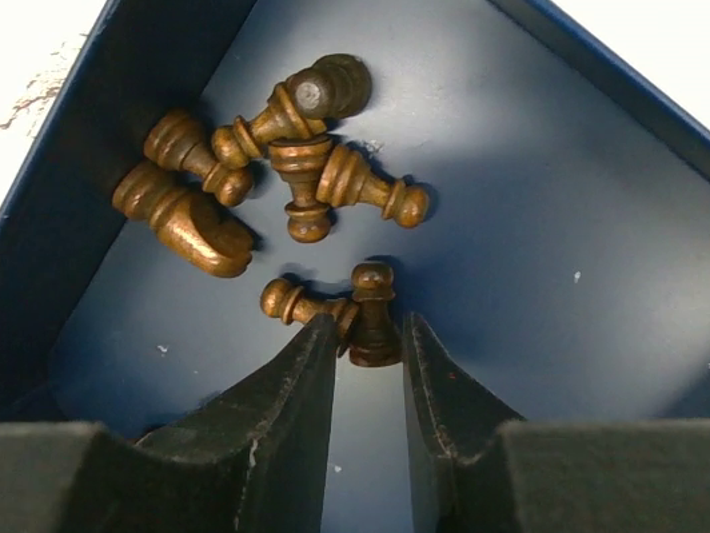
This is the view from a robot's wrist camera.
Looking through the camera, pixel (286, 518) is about 8.4 centimeters away.
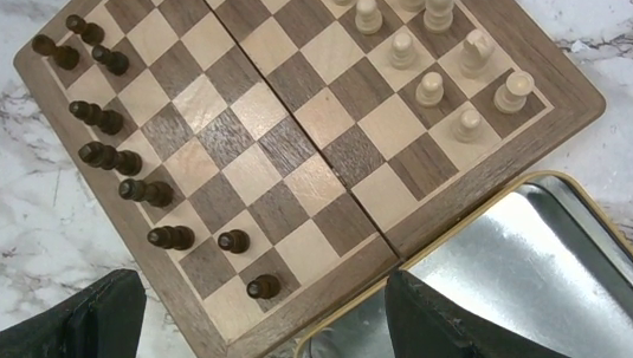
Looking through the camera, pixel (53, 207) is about 38.4 centimeters away.
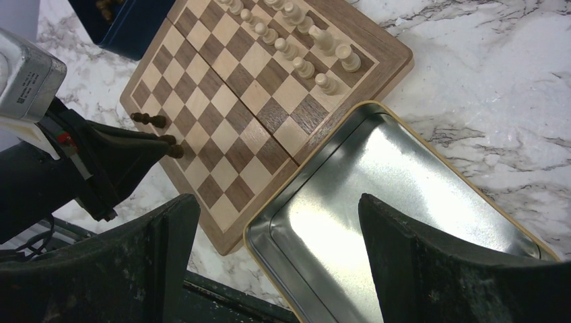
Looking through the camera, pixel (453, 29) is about 25.6 centimeters away.
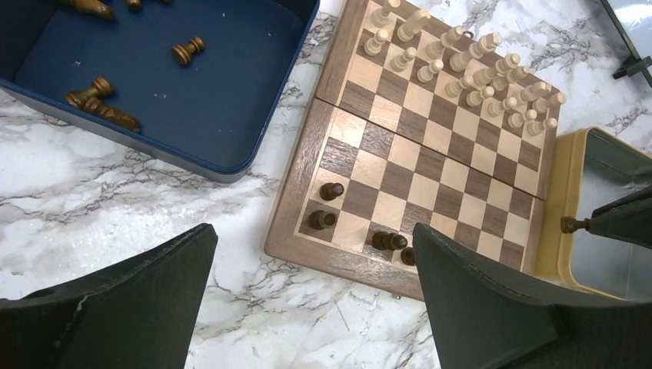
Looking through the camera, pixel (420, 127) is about 33.2 centimeters away.
